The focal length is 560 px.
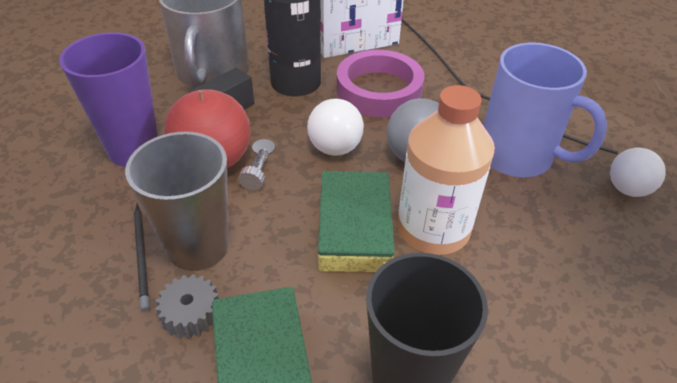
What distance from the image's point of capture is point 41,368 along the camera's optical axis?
0.415 m

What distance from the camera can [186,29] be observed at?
1.991 ft

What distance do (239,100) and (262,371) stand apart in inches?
13.02

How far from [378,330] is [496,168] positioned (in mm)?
306

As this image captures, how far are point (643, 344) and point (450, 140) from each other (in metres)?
0.220

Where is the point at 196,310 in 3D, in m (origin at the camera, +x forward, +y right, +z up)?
(0.429, -0.108, -0.091)

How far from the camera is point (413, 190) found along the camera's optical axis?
45.8 cm

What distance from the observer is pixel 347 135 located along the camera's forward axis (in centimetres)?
54.6

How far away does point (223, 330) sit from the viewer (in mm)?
402

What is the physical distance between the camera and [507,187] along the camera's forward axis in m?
0.553

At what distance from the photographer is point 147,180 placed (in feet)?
1.472

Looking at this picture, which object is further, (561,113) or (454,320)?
(561,113)

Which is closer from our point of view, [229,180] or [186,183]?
[186,183]

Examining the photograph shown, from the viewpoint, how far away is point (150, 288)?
1.526ft

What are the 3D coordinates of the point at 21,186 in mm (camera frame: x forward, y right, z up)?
(545, -307, 5)

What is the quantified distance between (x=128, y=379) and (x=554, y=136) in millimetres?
422

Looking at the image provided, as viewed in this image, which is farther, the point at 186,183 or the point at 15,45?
the point at 15,45
